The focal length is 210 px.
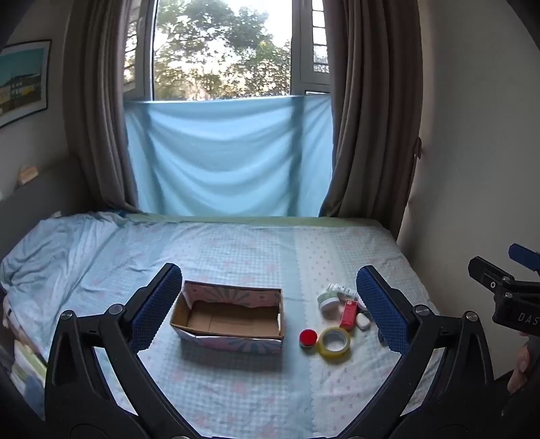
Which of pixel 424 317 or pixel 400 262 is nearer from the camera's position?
pixel 424 317

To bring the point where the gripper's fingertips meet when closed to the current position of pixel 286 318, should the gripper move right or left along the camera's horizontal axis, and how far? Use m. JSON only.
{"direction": "right", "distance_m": 0.052}

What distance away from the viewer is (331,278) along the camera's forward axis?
2.384ft

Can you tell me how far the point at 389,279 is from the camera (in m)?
0.685

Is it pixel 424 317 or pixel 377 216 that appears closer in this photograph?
pixel 424 317

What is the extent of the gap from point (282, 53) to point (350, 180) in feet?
2.539

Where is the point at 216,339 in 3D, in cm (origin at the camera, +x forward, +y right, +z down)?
(45.0, -14.1, 34.8)

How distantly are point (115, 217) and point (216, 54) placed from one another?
3.567 ft

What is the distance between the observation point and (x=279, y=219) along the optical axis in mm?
1056

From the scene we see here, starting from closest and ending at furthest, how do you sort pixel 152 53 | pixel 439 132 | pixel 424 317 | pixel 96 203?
pixel 424 317
pixel 439 132
pixel 152 53
pixel 96 203

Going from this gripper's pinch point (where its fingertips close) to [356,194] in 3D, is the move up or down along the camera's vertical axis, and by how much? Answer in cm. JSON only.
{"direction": "up", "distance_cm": 9.9}

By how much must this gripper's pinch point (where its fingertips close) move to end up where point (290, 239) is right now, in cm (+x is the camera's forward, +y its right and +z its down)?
(79.6, 9.0, 11.0)

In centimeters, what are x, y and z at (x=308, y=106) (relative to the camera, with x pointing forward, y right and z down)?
(100.8, 20.6, -53.6)

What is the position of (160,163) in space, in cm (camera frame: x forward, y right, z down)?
(116.5, -69.2, -27.5)

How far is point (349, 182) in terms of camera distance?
97.0 cm

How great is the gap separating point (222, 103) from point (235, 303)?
96.6 cm

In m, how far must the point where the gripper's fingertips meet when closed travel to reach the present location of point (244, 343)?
0.467

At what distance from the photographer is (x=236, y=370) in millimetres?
428

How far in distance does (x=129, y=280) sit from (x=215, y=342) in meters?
0.481

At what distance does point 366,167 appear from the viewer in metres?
0.944

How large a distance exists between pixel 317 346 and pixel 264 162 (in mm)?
955

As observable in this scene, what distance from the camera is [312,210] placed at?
1.311 meters

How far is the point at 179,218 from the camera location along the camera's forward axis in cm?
105.2

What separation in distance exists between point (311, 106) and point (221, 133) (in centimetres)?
51.3

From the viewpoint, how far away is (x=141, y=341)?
6.2 centimetres

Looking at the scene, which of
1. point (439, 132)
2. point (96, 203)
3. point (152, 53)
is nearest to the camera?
point (439, 132)

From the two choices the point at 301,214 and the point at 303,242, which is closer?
the point at 303,242
